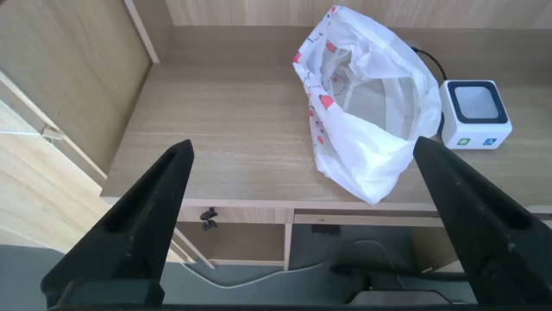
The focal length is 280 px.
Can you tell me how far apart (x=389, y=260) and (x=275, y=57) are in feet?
2.747

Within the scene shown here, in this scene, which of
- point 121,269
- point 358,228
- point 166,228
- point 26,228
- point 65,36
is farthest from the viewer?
point 358,228

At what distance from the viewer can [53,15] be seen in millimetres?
377

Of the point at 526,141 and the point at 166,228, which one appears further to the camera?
the point at 526,141

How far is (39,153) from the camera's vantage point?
0.426 meters

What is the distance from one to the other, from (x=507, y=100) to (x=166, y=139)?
65.6cm

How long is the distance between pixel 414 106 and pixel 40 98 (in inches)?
22.14

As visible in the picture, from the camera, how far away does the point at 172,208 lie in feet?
0.340

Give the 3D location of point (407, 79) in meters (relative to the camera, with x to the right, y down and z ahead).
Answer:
(0.243, -0.151, 0.519)

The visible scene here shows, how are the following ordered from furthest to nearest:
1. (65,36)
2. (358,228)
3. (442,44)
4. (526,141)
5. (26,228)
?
(358,228), (26,228), (442,44), (526,141), (65,36)

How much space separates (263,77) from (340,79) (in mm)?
155

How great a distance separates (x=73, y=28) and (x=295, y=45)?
0.419 meters

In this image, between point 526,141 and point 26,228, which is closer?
point 526,141

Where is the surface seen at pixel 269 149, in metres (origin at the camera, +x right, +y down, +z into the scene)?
(-0.007, -0.023, 0.492)

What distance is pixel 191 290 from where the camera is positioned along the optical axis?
1.006 metres

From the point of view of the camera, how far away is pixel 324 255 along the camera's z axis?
1.068 metres

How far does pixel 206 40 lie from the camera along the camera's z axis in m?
0.661

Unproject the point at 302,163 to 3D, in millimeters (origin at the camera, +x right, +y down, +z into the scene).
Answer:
(47, 2, 477)

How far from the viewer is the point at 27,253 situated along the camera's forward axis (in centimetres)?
116.9

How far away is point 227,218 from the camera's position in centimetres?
54.9

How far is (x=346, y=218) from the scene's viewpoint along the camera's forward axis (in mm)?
547

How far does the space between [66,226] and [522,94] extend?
3.549ft

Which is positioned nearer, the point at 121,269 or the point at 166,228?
the point at 121,269
